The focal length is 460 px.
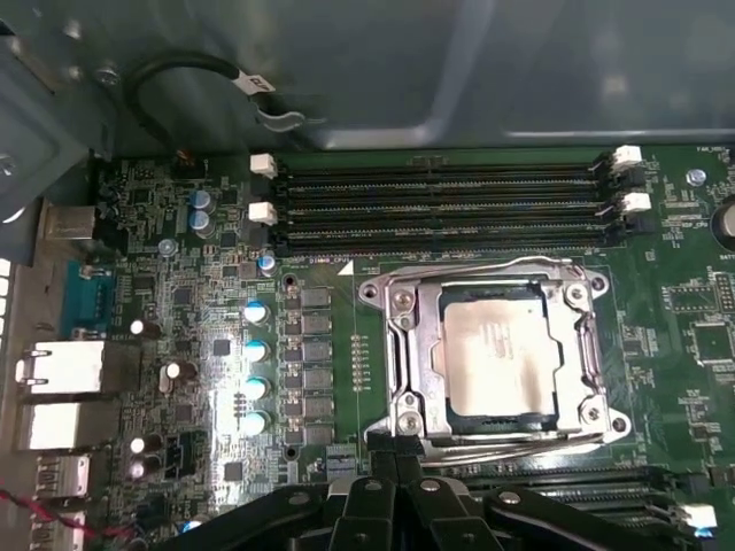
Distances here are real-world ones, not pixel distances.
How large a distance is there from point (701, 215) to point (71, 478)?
0.886ft

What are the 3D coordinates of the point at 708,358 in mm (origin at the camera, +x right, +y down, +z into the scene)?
(140, 32, 184)

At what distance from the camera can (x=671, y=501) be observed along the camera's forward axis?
161 millimetres

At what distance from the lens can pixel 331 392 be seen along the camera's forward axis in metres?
0.176

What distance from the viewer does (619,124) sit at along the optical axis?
0.191 meters

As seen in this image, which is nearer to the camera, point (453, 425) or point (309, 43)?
point (309, 43)

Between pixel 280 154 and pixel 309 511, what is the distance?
0.480 ft

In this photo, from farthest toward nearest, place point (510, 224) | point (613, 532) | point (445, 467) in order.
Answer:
point (510, 224)
point (445, 467)
point (613, 532)

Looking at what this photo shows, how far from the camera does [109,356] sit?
0.507 feet

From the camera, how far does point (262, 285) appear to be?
18.6 centimetres

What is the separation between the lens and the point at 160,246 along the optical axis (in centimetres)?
18.7

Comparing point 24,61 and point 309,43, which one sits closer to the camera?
point 24,61

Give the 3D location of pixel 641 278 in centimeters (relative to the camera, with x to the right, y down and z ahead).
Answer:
(11.6, -0.1, 19.1)

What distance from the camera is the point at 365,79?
162 millimetres

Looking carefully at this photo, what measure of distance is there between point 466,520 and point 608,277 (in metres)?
0.134

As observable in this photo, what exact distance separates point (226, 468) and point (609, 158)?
0.644 ft

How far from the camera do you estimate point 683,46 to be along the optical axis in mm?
147
